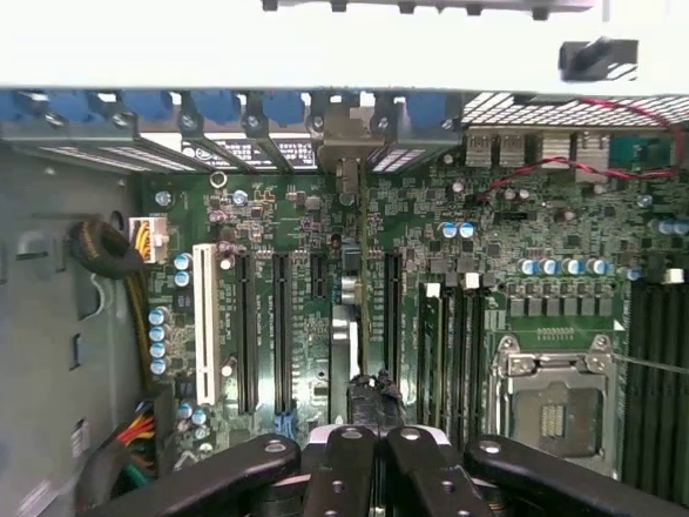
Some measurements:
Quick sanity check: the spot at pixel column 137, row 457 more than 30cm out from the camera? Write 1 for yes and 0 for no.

0

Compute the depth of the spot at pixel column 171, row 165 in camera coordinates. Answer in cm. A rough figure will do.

About 22cm.

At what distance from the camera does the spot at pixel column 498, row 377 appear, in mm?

264mm, roughly.

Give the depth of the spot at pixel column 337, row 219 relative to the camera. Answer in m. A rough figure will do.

It's roughly 0.26m from the lens.

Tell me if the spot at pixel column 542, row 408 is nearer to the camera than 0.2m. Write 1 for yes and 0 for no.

0

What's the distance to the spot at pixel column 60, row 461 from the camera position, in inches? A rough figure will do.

Close to 7in.

